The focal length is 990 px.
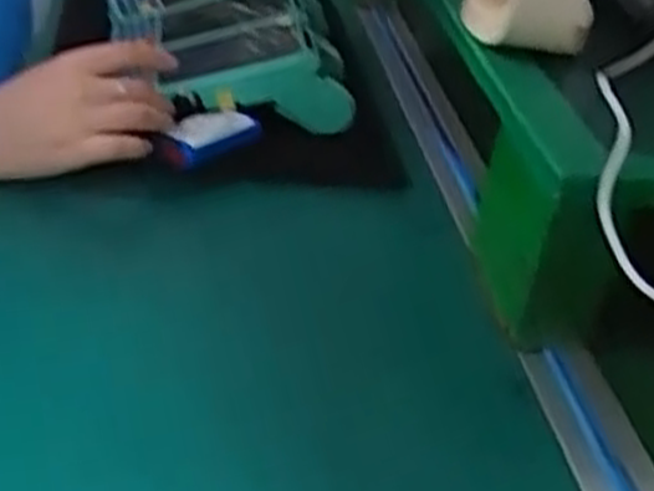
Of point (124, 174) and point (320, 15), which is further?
point (320, 15)

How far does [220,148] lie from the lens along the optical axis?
2.031 ft

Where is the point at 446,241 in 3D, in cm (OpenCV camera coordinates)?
(7.4, -0.3, 63.8)

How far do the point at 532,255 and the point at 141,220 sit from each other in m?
0.236

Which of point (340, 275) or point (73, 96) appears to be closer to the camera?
point (73, 96)

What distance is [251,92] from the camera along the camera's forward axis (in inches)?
24.72

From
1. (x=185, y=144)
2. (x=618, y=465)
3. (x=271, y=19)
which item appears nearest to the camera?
(x=618, y=465)

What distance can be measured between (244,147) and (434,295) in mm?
154

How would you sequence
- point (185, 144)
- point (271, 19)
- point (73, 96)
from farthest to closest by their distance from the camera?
point (271, 19) → point (185, 144) → point (73, 96)

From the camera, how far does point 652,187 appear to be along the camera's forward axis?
0.480 m

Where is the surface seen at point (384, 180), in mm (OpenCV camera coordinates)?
(36, -41, 641)

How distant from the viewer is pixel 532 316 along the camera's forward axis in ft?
1.712

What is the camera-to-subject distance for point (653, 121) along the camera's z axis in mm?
618

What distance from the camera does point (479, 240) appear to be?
0.567 meters

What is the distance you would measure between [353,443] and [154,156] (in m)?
0.221

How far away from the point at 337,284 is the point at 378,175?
7.4cm

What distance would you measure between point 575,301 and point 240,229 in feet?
0.694

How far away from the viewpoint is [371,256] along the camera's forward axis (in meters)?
0.645

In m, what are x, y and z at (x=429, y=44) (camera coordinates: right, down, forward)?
(0.113, -0.225, 1.128)

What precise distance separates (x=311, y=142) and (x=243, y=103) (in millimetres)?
53

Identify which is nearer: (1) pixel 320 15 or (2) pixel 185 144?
(2) pixel 185 144

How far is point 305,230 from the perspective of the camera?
2.088 ft

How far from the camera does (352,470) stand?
64.1 centimetres
